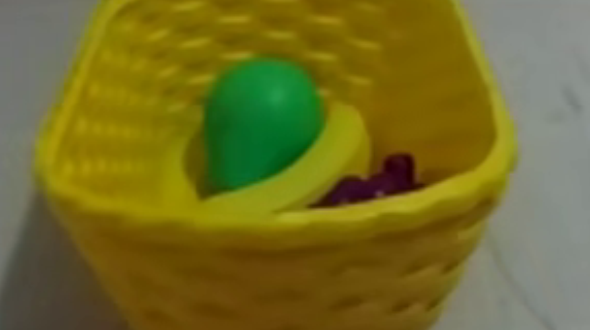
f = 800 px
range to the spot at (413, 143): 40.5 centimeters.
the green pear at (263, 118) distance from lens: 38.5 centimeters.
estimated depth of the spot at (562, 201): 42.1 centimeters.
